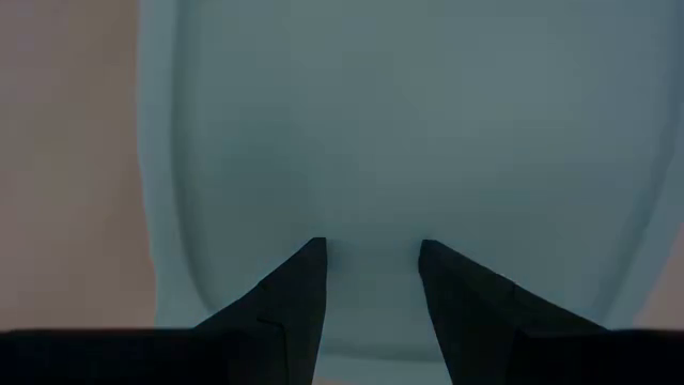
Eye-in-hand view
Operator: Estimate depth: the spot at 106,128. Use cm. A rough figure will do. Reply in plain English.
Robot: The distance from the camera to the spot at 106,128 comes out to 10 cm.
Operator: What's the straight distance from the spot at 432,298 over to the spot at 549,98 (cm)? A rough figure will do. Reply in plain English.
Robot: distance from the spot at 432,298 to the spot at 549,98 is roughly 7 cm
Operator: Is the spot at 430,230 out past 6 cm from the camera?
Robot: Yep.
